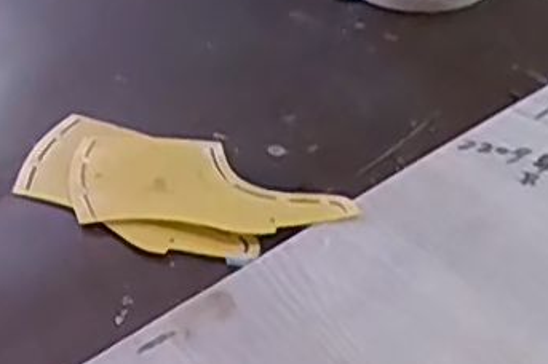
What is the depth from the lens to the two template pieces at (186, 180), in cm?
45.0
